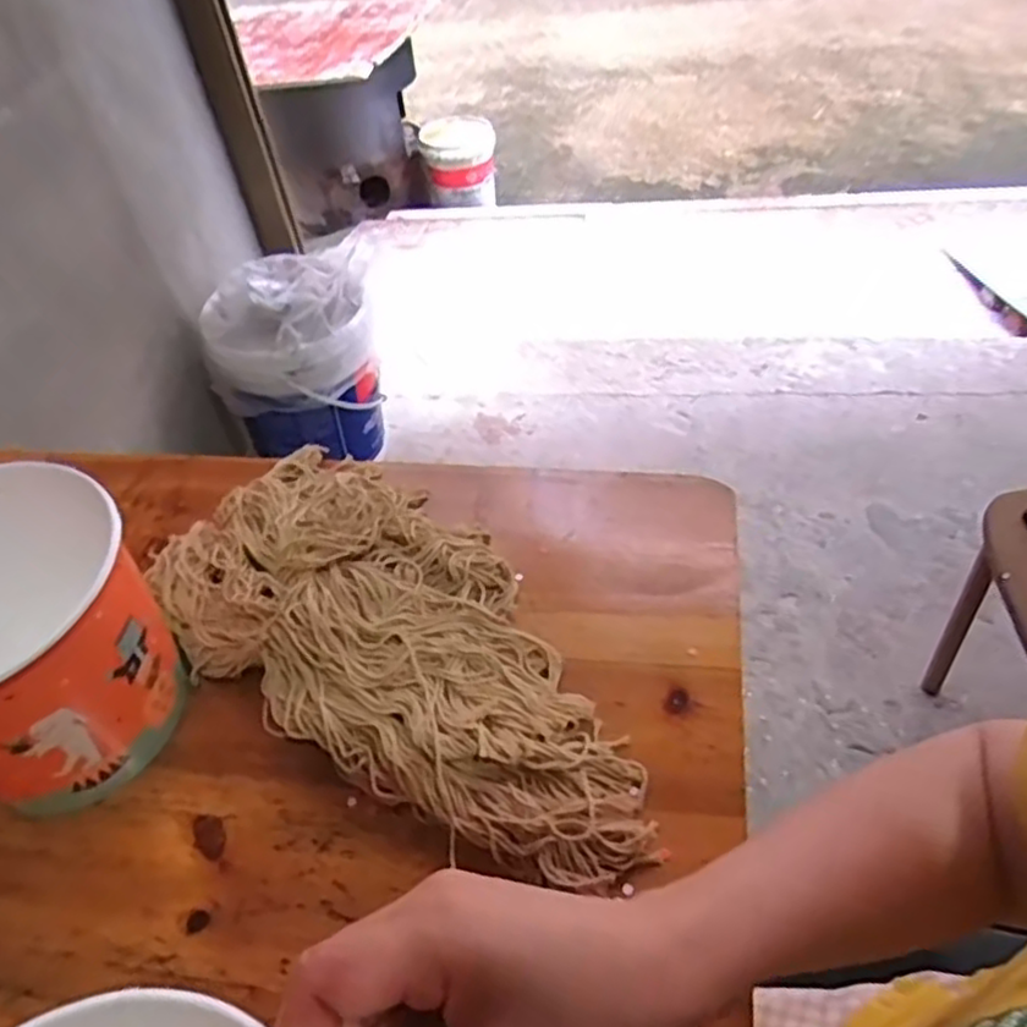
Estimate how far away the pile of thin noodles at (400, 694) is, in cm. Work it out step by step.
Opposite edges: (178, 536), (657, 861)
Physical size ≈ 34.7 cm
Size in the image = sqrt((657 - 178)^2 + (861 - 536)^2) = 579 px
Focal length ≈ 780 px
Depth = focal length * physical size / size in the image = 780 * 34.7 / 579 = 46.7 cm
